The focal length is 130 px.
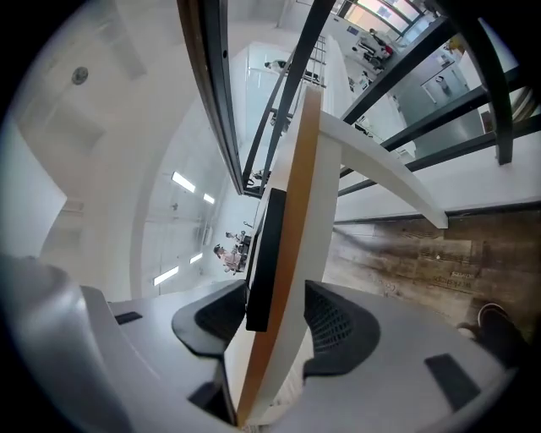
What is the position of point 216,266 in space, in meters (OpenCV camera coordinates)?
(-2.904, 2.543, 6.047)

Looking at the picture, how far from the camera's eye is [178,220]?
4.065m

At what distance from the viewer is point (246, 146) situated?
667.1 cm

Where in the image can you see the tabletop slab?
(294, 254)

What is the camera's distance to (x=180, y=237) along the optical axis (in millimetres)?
4235

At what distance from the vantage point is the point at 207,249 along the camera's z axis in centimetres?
630.0

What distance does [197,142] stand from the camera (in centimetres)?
418.7

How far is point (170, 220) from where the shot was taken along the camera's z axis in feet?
11.869

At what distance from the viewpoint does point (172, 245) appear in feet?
12.481

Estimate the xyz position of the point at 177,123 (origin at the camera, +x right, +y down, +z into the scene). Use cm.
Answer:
(-141.2, -138.6, 138.5)

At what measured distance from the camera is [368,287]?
2.407ft
